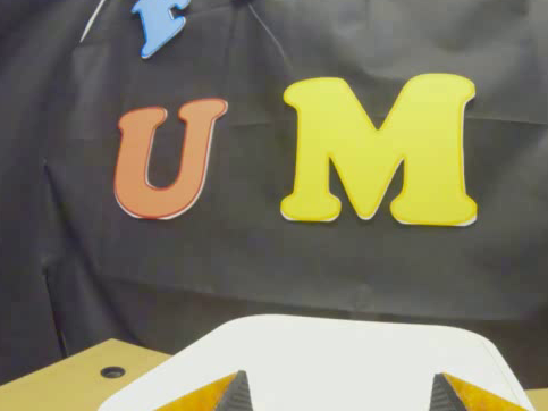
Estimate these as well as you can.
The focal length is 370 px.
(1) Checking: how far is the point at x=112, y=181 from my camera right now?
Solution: 84.9cm
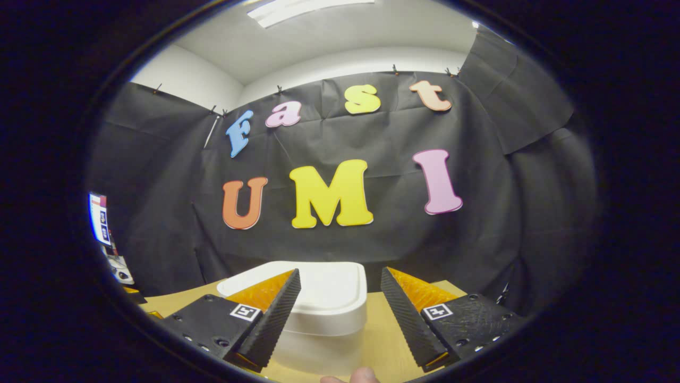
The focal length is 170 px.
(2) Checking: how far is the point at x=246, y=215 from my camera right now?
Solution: 75.2cm
